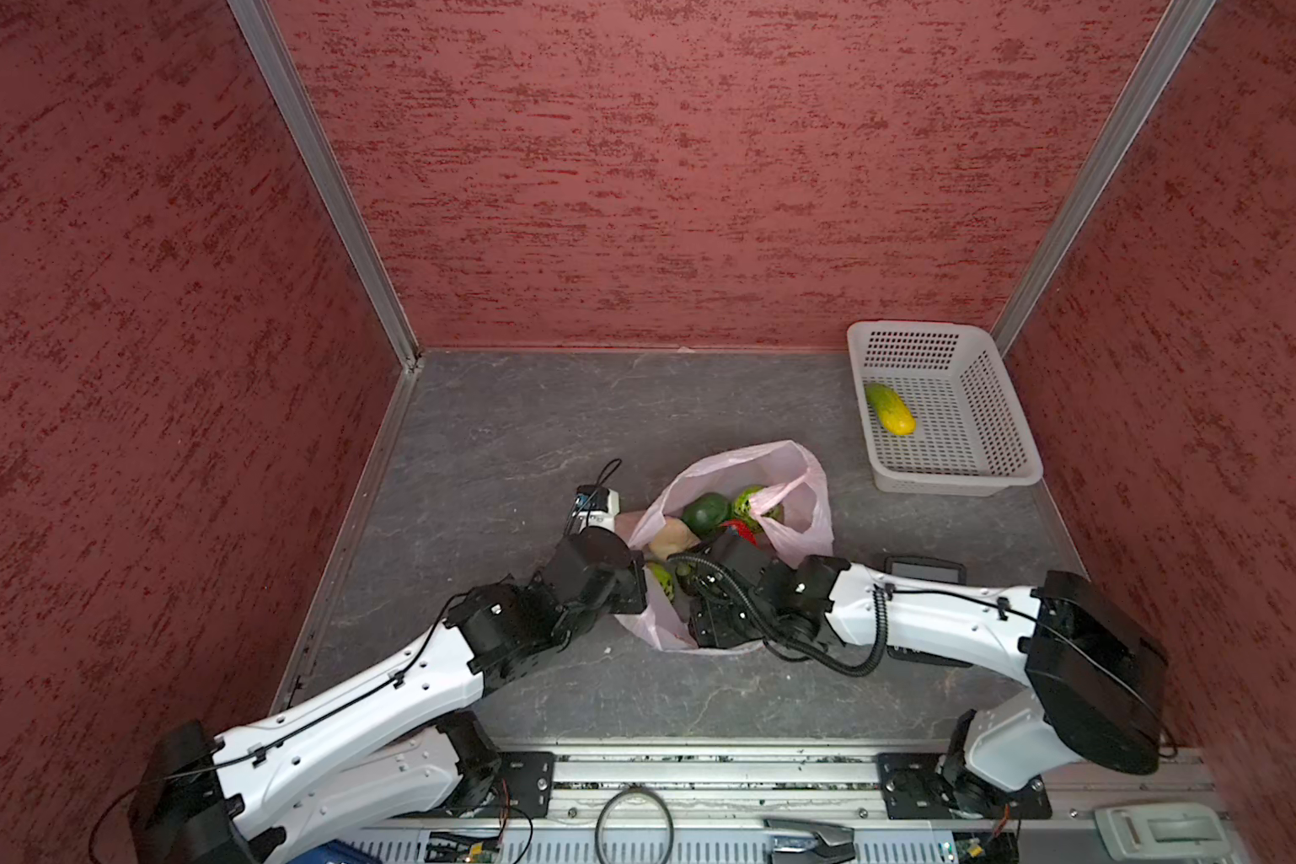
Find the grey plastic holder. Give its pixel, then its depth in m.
(1131, 831), 0.695 m
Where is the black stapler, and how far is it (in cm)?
(797, 844), 69.5 cm
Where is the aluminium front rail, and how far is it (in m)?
(663, 807), 0.731 m
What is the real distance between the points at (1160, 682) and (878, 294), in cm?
82.6
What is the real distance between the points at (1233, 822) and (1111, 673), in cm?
56.0
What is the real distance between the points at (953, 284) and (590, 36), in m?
0.768
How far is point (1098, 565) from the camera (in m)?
0.981
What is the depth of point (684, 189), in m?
0.989
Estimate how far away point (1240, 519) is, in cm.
72.9
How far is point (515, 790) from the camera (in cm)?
74.5
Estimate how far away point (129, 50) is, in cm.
63.2
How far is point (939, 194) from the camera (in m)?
1.006
